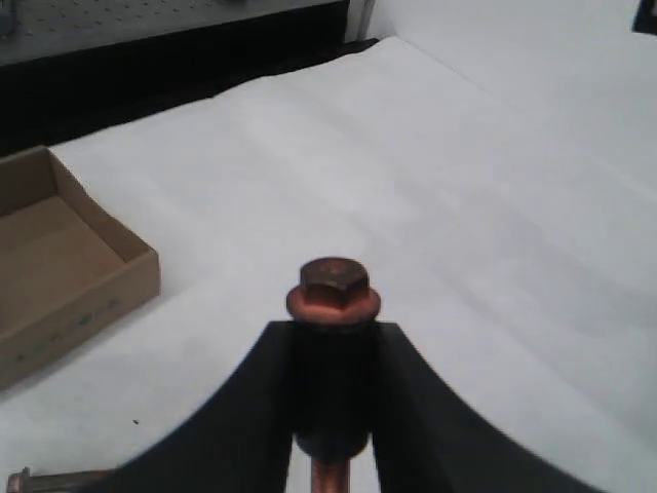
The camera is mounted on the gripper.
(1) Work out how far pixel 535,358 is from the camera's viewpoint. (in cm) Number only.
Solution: 48.8
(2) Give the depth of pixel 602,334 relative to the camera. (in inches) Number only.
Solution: 19.5
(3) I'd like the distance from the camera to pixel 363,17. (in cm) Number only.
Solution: 77.2
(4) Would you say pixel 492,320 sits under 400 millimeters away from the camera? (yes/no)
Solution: no
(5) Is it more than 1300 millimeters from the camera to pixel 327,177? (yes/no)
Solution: no
